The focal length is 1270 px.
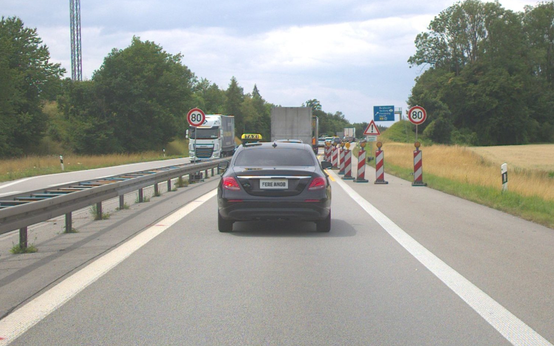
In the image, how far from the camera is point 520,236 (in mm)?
19519

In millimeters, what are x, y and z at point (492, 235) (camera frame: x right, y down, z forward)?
(3308, 957, 19449)

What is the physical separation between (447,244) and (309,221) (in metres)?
2.26

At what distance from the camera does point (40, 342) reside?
928 centimetres

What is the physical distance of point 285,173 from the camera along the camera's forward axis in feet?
62.9

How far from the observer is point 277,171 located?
18963mm

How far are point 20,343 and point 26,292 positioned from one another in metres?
3.22

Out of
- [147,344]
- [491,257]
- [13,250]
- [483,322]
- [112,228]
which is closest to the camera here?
[147,344]

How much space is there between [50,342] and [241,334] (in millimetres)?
1438

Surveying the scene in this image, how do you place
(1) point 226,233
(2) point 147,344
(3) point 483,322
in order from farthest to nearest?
(1) point 226,233
(3) point 483,322
(2) point 147,344

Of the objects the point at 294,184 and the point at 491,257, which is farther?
the point at 294,184

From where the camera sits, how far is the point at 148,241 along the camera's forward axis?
18361mm

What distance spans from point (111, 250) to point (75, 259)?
125cm

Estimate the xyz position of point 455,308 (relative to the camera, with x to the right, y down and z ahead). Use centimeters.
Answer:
(160, 120, 1137)

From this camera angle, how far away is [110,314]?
10.7m

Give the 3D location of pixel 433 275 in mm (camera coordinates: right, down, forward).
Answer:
(1731, 1122, 14011)

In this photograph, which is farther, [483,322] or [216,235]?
[216,235]

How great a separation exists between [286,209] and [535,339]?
370 inches

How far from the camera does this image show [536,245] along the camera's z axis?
17.9 metres

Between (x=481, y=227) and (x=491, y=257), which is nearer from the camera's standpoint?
(x=491, y=257)

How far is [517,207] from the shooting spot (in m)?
26.7

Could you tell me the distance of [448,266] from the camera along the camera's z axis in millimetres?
14955

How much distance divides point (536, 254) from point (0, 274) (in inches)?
268
